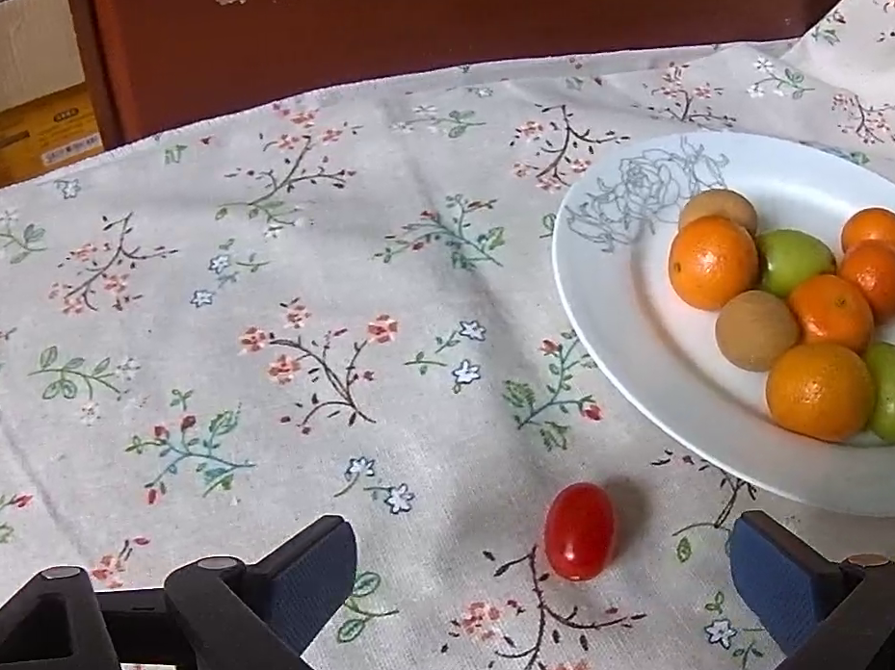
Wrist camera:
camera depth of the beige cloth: 0.246 m.
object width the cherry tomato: 0.021 m.
